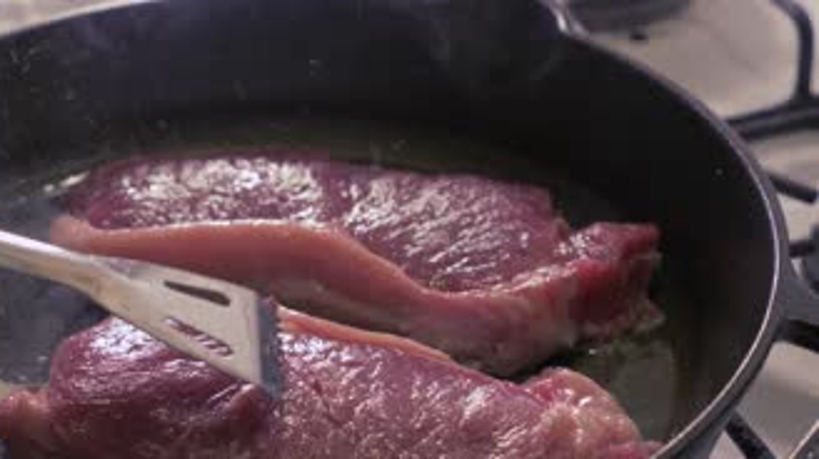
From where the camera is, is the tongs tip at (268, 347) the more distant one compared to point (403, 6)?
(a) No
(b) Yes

(a)

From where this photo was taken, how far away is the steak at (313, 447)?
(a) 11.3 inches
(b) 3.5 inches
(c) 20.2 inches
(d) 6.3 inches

(c)

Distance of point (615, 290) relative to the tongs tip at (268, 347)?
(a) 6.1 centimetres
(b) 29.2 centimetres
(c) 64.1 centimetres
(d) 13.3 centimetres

(d)

